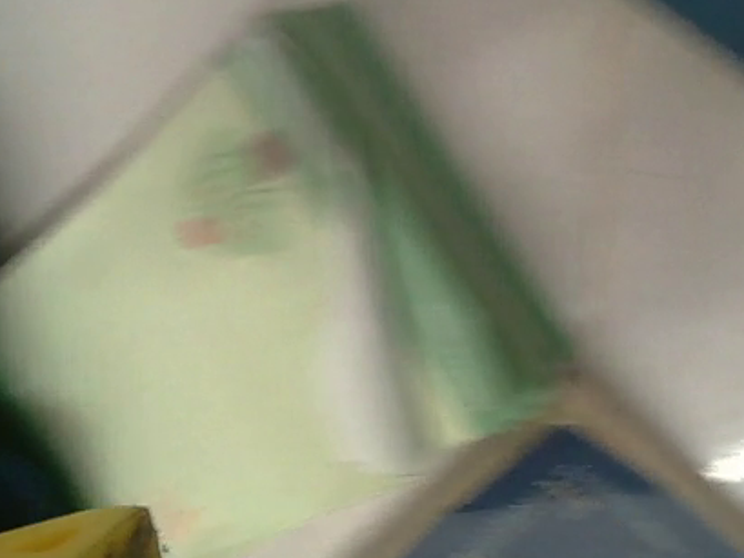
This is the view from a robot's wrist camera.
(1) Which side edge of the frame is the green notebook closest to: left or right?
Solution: Left
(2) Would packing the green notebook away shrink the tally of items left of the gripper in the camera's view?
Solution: Yes
